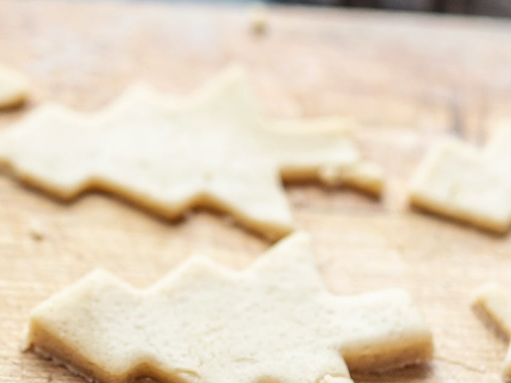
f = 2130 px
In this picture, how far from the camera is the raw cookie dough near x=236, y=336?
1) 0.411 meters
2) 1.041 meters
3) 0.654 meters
1
